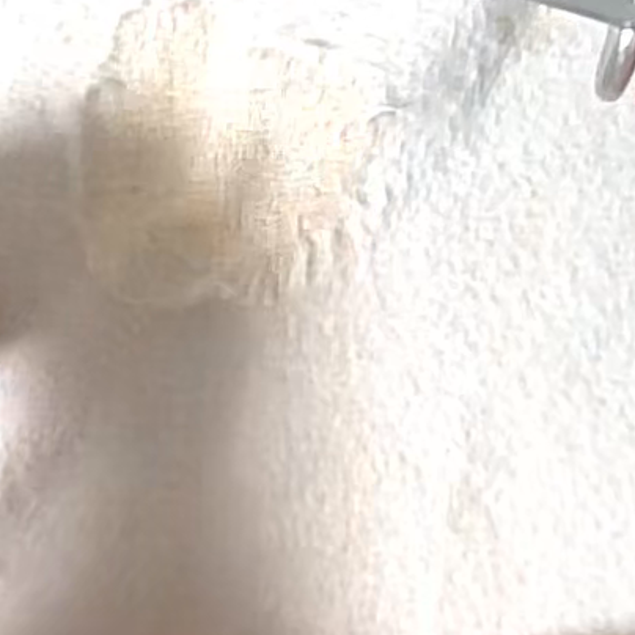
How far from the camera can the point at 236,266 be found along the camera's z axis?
1.032 feet

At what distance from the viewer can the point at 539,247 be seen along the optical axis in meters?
0.325

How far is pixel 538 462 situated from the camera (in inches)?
12.76

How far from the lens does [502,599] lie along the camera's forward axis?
0.323 meters

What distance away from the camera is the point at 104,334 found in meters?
0.308

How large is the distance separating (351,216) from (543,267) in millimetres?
61

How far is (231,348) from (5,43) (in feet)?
0.372

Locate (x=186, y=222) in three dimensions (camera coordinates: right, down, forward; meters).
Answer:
(-0.038, -0.028, 0.312)

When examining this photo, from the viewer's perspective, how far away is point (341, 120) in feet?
1.031

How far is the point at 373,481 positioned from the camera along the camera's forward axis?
0.321 m

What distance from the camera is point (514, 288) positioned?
32.5cm

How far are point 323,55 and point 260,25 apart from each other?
2.2 centimetres

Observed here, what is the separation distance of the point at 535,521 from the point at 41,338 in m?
0.153

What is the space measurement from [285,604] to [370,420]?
57mm

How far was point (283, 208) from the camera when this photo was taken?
0.317 m

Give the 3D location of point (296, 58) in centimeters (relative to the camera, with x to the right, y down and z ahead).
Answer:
(-0.6, -7.8, 31.7)

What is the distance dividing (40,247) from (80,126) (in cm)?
3.8

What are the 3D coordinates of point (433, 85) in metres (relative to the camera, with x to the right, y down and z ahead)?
(0.035, -0.070, 0.318)
